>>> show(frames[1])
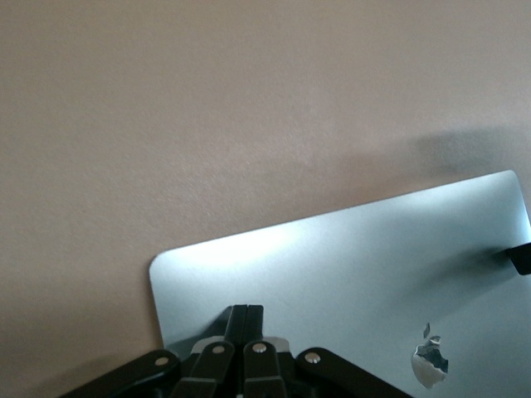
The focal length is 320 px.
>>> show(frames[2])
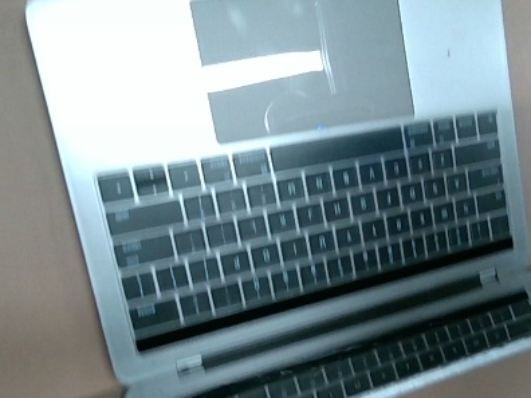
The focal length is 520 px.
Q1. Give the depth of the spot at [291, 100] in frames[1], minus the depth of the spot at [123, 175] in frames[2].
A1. -3.7 inches.

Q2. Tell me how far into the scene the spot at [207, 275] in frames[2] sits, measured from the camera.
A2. 12.2 inches.

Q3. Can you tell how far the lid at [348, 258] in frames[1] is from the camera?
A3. 7.9 inches.

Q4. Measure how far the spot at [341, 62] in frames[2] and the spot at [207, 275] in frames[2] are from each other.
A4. 6.2 inches.

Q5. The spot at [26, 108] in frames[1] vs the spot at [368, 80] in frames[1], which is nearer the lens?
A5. The spot at [26, 108] in frames[1].

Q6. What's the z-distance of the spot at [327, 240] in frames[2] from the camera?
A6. 13.1 inches.

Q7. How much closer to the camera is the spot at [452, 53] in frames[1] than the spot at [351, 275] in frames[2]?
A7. 2.5 inches.

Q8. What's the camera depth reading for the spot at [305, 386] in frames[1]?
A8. 4.2 inches.

